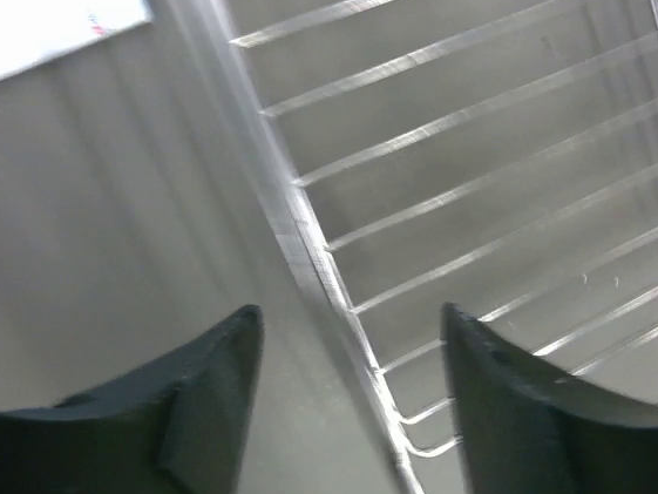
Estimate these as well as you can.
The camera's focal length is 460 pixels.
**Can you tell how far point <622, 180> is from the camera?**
0.245 metres.

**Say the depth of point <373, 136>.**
0.219 metres.

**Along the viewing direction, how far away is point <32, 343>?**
0.199 metres.

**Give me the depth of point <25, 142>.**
0.193 metres.

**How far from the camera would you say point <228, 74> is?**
0.205 metres.

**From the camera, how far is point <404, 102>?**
0.220 metres.

